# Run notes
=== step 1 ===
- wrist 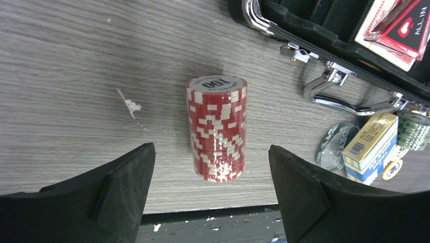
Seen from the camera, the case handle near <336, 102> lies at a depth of 215 mm.
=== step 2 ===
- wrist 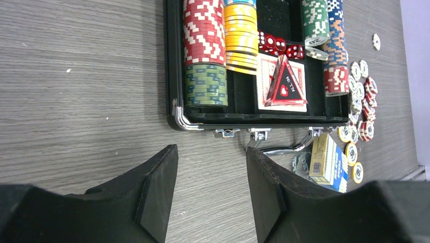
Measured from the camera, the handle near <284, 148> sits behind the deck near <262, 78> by 41 mm.
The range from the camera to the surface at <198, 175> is 226 mm.
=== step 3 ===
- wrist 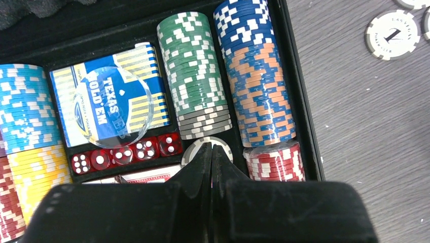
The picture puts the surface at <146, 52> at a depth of 170 mm.
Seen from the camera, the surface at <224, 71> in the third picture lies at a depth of 167 mm.
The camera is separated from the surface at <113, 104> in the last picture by 171 mm.
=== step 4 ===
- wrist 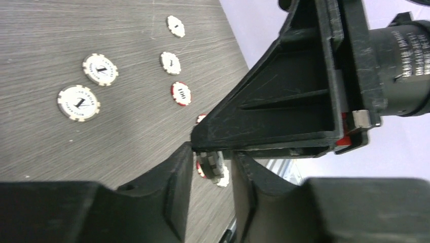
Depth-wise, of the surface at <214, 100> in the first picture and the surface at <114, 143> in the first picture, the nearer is the surface at <214, 100> in the first picture.
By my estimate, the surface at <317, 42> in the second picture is 318 mm from the camera.
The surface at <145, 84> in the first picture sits 145 mm from the camera.
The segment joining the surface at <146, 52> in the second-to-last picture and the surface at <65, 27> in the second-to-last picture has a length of 61 mm.
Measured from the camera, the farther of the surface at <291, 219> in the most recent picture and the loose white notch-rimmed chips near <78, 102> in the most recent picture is the loose white notch-rimmed chips near <78, 102> in the most recent picture.
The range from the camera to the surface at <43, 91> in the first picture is 124 mm.
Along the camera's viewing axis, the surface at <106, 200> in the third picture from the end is 50 mm out.
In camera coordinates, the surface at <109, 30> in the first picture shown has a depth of 124 mm.
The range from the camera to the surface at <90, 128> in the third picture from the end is 174 mm.
